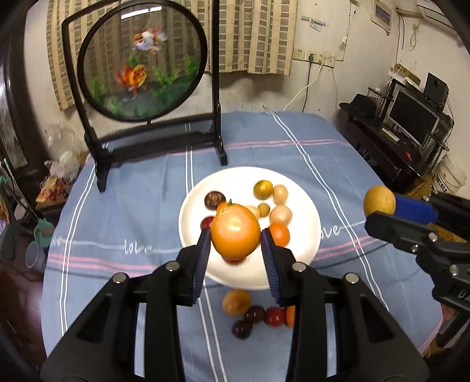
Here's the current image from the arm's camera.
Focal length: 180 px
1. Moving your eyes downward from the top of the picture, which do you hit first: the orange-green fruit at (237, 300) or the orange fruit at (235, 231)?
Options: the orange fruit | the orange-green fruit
the orange fruit
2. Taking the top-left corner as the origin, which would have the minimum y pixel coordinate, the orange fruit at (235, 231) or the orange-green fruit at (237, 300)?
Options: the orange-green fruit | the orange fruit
the orange fruit
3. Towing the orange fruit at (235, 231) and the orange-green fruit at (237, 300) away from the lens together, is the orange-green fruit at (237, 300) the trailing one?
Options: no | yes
no
